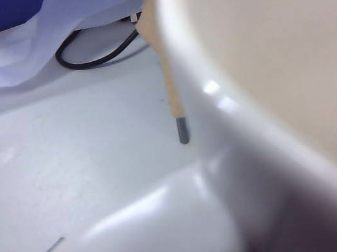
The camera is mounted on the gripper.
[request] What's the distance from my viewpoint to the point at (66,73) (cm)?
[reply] 24.6 cm.
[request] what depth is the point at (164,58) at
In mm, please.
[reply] 225 mm.
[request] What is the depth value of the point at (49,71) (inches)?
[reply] 9.9 in.
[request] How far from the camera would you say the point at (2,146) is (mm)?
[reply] 207 mm.
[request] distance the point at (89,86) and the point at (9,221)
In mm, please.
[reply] 110 mm.
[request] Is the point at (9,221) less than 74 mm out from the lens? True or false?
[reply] False.
